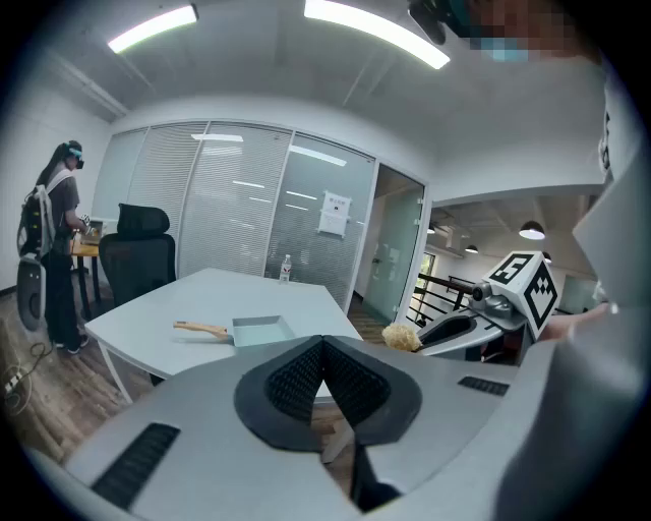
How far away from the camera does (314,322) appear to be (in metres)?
0.641

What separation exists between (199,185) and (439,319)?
6.904 feet

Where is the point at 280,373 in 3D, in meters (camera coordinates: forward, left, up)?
(0.062, 0.020, -0.055)

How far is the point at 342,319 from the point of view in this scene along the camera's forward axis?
71.6cm

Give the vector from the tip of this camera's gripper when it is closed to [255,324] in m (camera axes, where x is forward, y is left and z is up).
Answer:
(0.401, 0.254, -0.183)

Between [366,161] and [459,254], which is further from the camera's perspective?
[459,254]

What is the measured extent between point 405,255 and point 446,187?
1223mm

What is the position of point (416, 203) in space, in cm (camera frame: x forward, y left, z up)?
(210.0, -146.3, 89.0)

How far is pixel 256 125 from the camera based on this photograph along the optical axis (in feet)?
4.455

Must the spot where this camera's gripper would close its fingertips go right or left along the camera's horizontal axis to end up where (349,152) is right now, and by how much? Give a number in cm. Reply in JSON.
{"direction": "right", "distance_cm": 31.9}

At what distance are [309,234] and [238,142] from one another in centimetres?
135.8

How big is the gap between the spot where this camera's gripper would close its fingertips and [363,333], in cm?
213.1

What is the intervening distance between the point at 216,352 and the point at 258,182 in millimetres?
1630

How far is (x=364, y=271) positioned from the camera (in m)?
2.750

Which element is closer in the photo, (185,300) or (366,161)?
(185,300)

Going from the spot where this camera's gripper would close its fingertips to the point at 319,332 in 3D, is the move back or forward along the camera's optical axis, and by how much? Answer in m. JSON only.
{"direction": "forward", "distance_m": 0.458}

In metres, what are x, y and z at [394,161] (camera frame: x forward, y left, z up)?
(1.807, -0.991, 1.376)

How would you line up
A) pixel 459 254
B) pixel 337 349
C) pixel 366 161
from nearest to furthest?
pixel 337 349 < pixel 366 161 < pixel 459 254

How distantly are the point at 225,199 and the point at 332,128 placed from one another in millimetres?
1547

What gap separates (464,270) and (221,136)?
3.764m

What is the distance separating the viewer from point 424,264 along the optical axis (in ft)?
7.516

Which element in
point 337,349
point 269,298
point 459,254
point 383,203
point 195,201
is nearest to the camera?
point 337,349

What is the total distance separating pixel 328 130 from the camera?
1.573m

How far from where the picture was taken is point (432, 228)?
2.257 meters

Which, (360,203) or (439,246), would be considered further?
(439,246)

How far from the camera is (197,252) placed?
141.3 centimetres

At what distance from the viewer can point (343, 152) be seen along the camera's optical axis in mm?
1642
